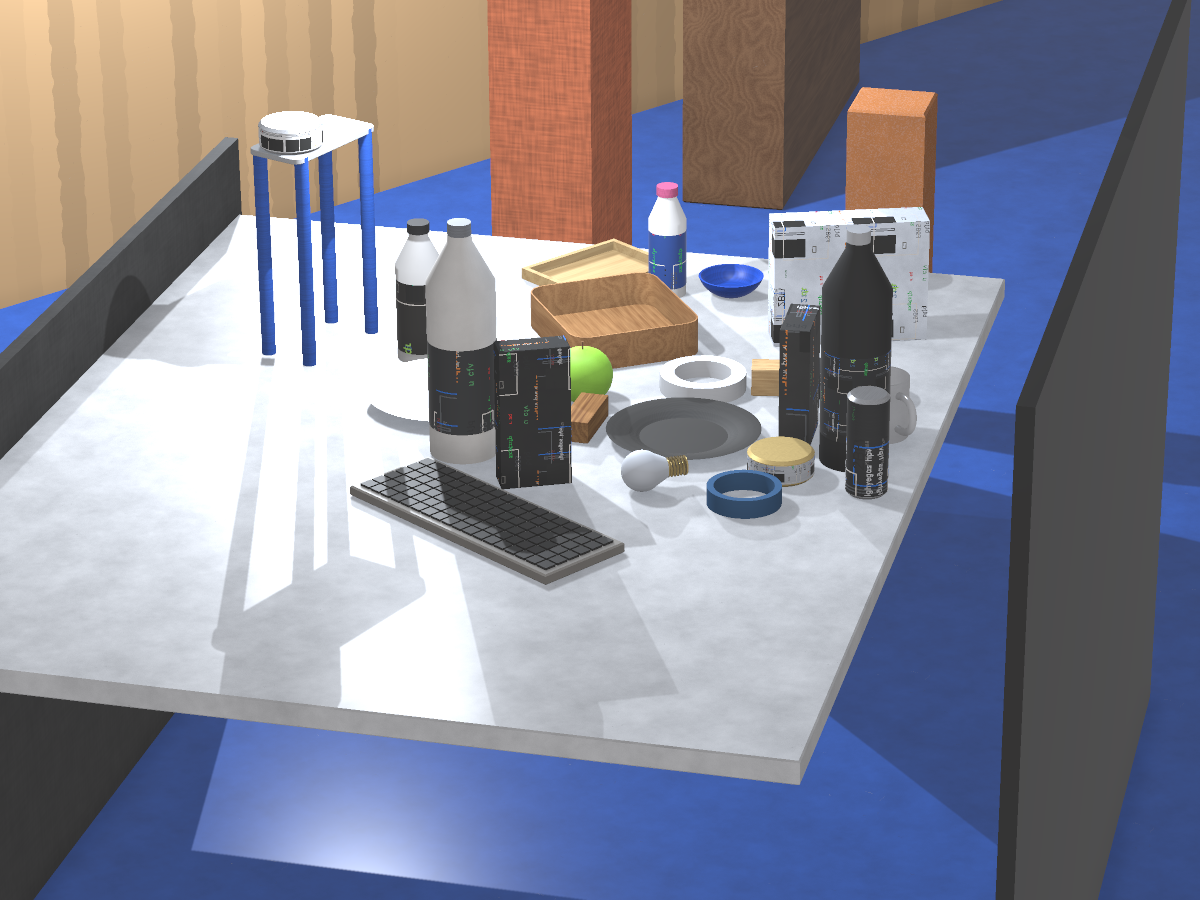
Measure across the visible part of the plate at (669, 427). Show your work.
Actual size ≈ 19.8 cm
Opposite edges: (607, 423), (760, 433)
Size in pixels = √((760 - 607)² + (433 - 423)²) = 153 px
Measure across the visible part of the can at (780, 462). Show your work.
Actual size ≈ 8.4 cm
Opposite edges: (747, 462), (814, 462)
Size in pixels = 814 - 747 = 67 px
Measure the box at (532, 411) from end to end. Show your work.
Actual size ≈ 19.3 cm
Opposite edges: (532, 338), (533, 486)
Size in pixels = √((533 - 532)² + (486 - 338)²) = 148 px
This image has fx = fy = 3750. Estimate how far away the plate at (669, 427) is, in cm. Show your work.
Distance from the camera = focal length · actual size / size in pixels = 3750 · 19.8 / 153 = 485.3 cm
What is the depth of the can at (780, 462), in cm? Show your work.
Distance from the camera = focal length · actual size / size in pixels = 3750 · 8.4 / 67 = 470.1 cm
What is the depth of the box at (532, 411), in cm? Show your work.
Distance from the camera = focal length · actual size / size in pixels = 3750 · 19.3 / 148 = 489.0 cm
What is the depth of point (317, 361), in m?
5.068
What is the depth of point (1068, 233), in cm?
731.0
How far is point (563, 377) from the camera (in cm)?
463.9
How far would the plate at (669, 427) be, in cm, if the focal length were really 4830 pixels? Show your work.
Distance from the camera = focal length · actual size / size in pixels = 4830 · 19.8 / 153 = 625.1 cm
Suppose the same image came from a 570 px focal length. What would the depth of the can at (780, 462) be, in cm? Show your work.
Distance from the camera = focal length · actual size / size in pixels = 570 · 8.4 / 67 = 71.5 cm
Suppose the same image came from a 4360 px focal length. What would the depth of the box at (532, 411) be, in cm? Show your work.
Distance from the camera = focal length · actual size / size in pixels = 4360 · 19.3 / 148 = 568.6 cm
